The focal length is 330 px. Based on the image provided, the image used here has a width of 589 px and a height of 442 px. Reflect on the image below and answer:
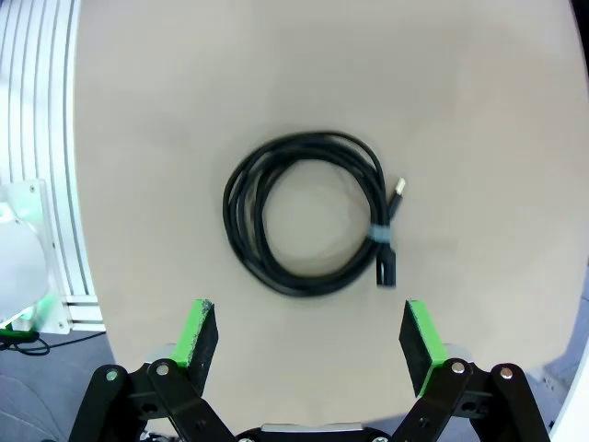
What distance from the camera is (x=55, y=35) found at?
341 mm

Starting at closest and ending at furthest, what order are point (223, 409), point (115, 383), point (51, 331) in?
1. point (115, 383)
2. point (223, 409)
3. point (51, 331)

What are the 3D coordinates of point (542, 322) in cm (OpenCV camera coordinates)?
(32.2, 12.3, 33.6)

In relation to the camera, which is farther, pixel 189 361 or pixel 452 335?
pixel 452 335

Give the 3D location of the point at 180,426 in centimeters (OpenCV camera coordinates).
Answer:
(-2.9, 5.0, 7.1)

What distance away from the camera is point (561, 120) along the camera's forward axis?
0.286 m

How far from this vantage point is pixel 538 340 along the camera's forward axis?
0.342 m

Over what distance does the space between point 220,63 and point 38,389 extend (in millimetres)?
1601

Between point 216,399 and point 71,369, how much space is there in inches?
45.59

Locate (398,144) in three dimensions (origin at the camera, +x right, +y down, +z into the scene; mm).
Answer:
(90, -74, 277)

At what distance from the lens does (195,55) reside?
9.69 inches

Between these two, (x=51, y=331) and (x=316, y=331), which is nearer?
(x=316, y=331)

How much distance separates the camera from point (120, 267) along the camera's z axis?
274 millimetres

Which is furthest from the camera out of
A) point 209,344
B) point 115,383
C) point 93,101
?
point 93,101

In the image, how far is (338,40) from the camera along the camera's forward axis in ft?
0.835

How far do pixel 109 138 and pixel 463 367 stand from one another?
0.297 metres

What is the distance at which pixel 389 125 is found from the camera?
27.3 cm

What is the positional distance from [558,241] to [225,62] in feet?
1.355

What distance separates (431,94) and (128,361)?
15.51 inches

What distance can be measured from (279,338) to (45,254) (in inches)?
14.54

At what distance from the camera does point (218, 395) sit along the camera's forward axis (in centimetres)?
30.9

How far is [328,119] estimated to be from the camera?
26.7cm

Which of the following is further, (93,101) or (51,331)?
(51,331)
